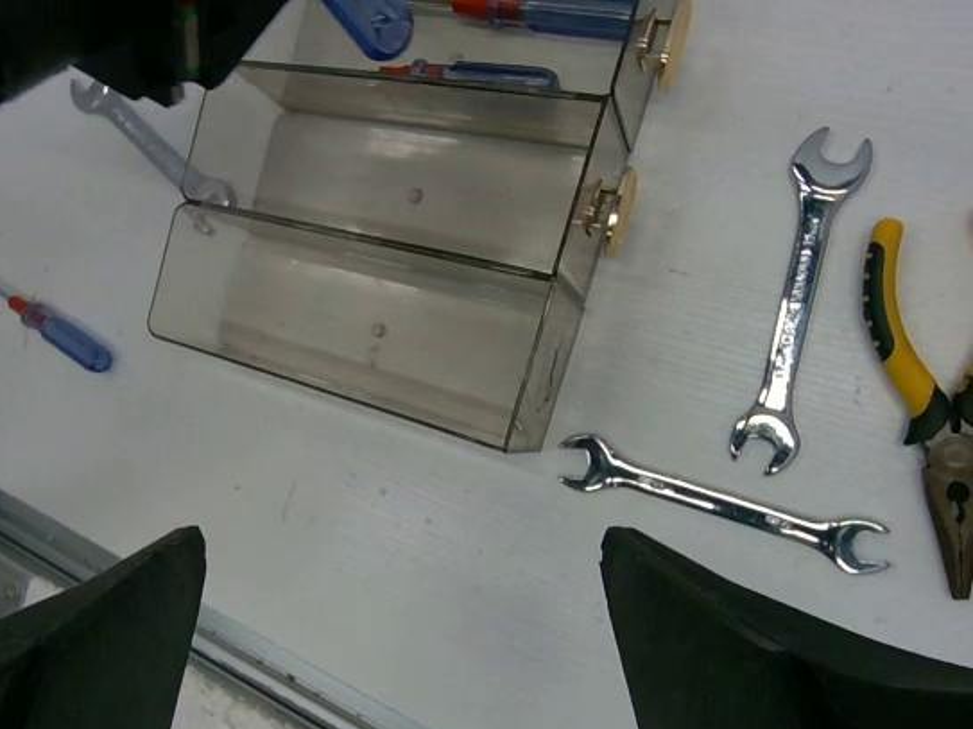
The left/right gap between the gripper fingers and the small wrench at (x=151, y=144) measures 0.17 m to the left.
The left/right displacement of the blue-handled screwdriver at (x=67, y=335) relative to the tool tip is 0.23 m to the left.
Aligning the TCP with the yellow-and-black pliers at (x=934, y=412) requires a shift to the right.
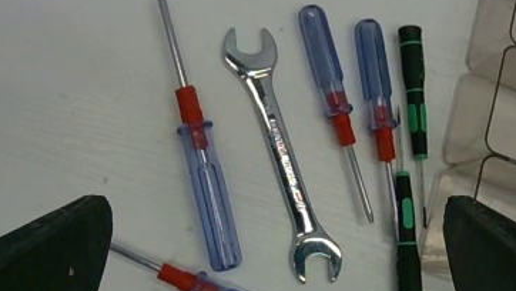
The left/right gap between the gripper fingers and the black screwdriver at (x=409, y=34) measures 0.09 m to the right.
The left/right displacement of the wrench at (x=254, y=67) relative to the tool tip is 0.02 m to the left.
